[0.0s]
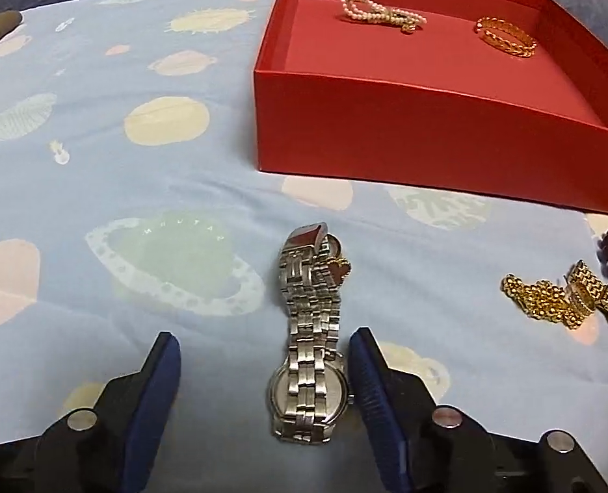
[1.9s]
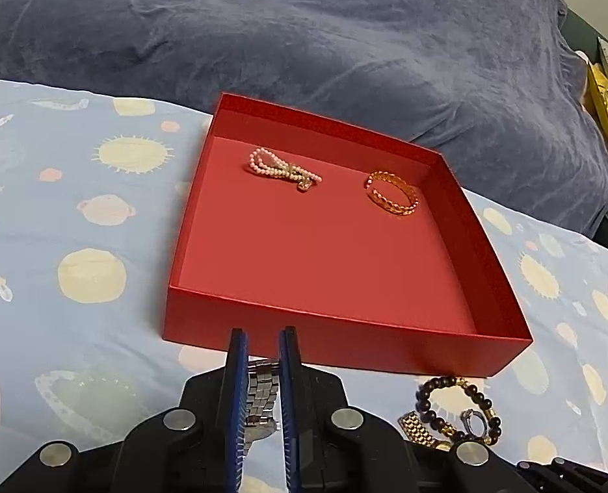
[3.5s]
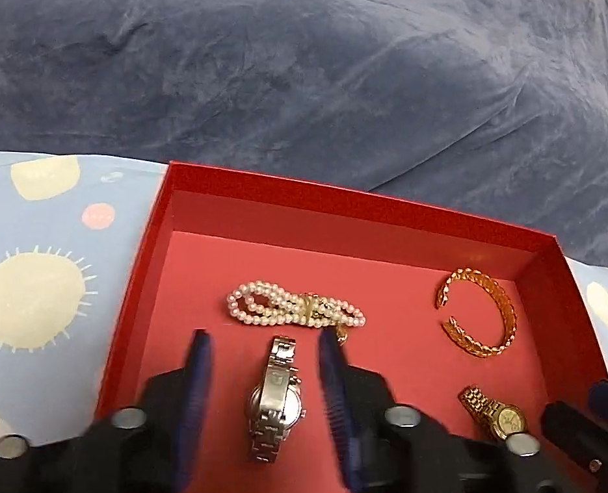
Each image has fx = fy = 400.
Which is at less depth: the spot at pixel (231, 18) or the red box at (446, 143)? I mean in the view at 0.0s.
The red box at (446, 143).
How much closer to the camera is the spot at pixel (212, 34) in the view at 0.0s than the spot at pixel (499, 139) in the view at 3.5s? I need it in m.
0.415 m.
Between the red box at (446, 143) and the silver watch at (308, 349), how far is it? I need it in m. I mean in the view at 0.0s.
0.097 m.
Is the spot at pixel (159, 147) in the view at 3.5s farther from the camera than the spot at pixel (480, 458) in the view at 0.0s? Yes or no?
Yes.
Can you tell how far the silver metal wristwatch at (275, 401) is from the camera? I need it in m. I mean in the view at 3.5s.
0.160 m.
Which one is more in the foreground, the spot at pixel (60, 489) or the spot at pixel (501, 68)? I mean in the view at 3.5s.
The spot at pixel (60, 489).
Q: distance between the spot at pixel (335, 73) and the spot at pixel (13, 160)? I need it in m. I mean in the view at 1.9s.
0.672 m.
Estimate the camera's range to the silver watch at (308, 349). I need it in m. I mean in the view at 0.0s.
0.118 m.
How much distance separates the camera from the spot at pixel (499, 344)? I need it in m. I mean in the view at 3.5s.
0.223 m.
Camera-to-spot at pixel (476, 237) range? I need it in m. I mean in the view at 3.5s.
0.226 m.
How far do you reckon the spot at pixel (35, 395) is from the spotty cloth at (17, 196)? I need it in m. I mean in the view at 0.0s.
0.102 m.
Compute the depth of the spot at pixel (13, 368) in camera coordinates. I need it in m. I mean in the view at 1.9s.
0.165 m.
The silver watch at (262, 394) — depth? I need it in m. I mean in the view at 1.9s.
0.123 m.
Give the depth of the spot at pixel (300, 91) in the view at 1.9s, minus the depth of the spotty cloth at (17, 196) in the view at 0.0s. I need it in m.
0.640 m.
